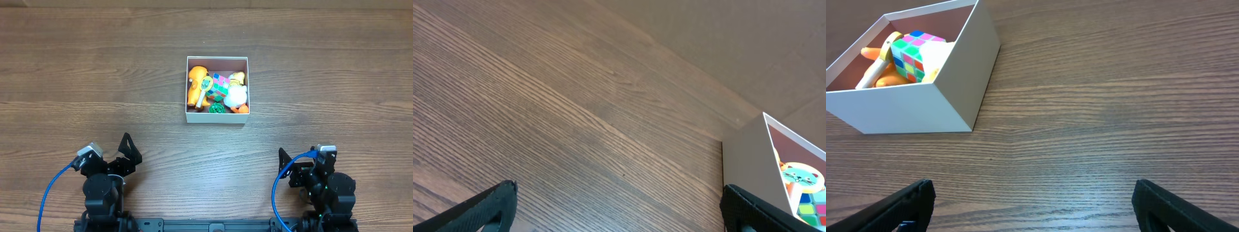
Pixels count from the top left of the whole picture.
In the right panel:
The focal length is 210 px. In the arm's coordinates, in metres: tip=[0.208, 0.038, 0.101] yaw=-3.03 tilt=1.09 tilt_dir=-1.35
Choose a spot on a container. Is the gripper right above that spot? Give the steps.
Container: at (910, 110)
Going straight down, the gripper lands at: (1057, 231)
Gap right in the image ~ -0.161 m
Gap up in the image ~ 0.125 m
Image right, in the arm's axes = (cos(yaw), sin(yaw)) = (cos(-3.03), sin(-3.03)) = (-0.994, -0.111)
Image up, in the arm's axes = (-sin(yaw), cos(yaw)) = (0.111, -0.994)
Move = gap right * image right + gap up * image up = -0.161 * (-0.994, -0.111) + 0.125 * (0.111, -0.994) = (0.174, -0.106) m
Target = tip + move = (0.208, 0.038) + (0.174, -0.106) = (0.382, -0.068) m
Length of the move = sqrt(0.174**2 + (-0.106)**2) = 0.204 m
Lined up (within 0.02 m)? 0.204 >= 0.02, so no
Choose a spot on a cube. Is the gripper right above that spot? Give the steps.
Cube: at (911, 54)
Going straight down, the gripper lands at: (1057, 231)
Gap right in the image ~ -0.173 m
Gap up in the image ~ 0.202 m
Image right, in the arm's axes = (cos(yaw), sin(yaw)) = (cos(-3.03), sin(-3.03)) = (-0.994, -0.111)
Image up, in the arm's axes = (-sin(yaw), cos(yaw)) = (0.111, -0.994)
Move = gap right * image right + gap up * image up = -0.173 * (-0.994, -0.111) + 0.202 * (0.111, -0.994) = (0.194, -0.182) m
Target = tip + move = (0.208, 0.038) + (0.194, -0.182) = (0.402, -0.144) m
Length of the move = sqrt(0.194**2 + (-0.182)**2) = 0.266 m
Lined up (within 0.02 m)? 0.266 >= 0.02, so no
